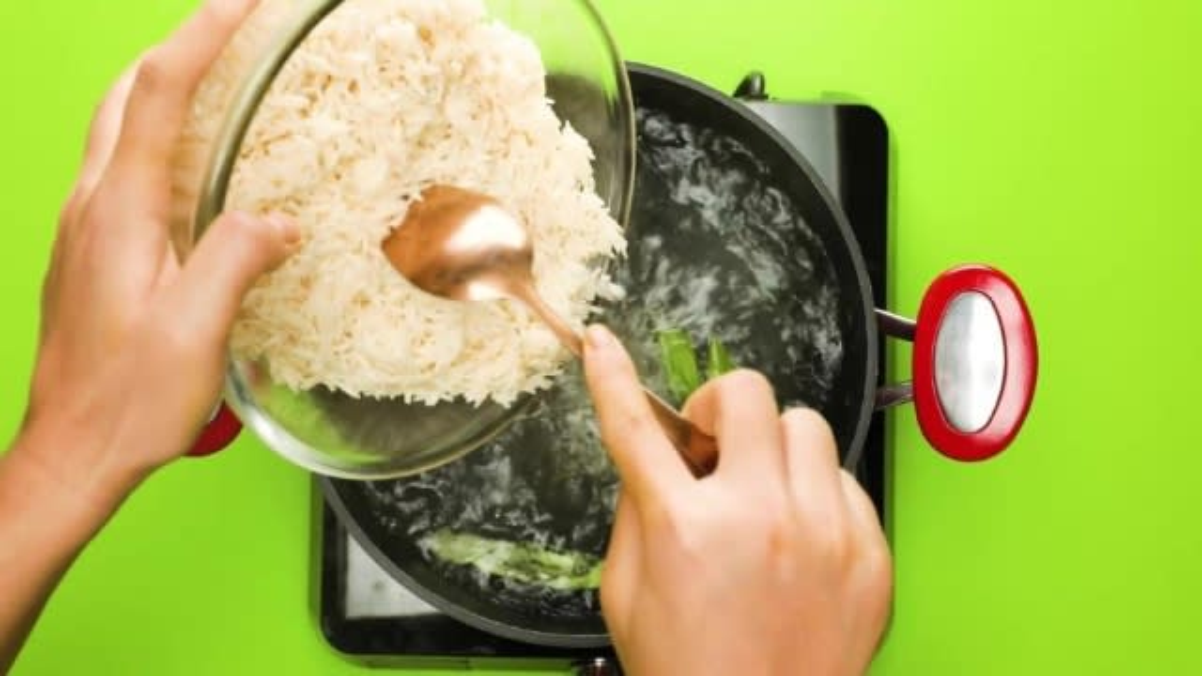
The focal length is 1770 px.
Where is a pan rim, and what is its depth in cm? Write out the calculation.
Pixel: (847, 455)
Endpoints: (442, 607), (831, 196)
Apparent span = √((831 − 442)² + (607 − 196)²) = 566 px
Physical span ≈ 26.0 cm
Distance from the camera = focal length × physical span ÷ apparent span = 1770 × 26.0 ÷ 566 = 81.3 cm
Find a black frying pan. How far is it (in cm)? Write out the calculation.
Pixel: (693, 280)
Endpoints: (395, 573), (851, 235)
Apparent span = √((851 − 395)² + (573 − 235)²) = 568 px
Physical span ≈ 29.2 cm
Distance from the camera = focal length × physical span ÷ apparent span = 1770 × 29.2 ÷ 568 = 91.0 cm
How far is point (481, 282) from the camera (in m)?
0.716
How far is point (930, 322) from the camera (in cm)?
82.9
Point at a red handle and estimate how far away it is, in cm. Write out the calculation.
Pixel: (973, 363)
Endpoints: (970, 460), (977, 265)
Apparent span = √((977 − 970)² + (460 − 265)²) = 195 px
Physical span ≈ 9.1 cm
Distance from the camera = focal length × physical span ÷ apparent span = 1770 × 9.1 ÷ 195 = 82.6 cm
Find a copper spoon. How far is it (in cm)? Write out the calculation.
Pixel: (500, 269)
Endpoints: (414, 205), (714, 457)
Apparent span = √((714 − 414)² + (457 − 205)²) = 392 px
Physical span ≈ 15.8 cm
Distance from the camera = focal length × physical span ÷ apparent span = 1770 × 15.8 ÷ 392 = 71.3 cm
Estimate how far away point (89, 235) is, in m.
0.677
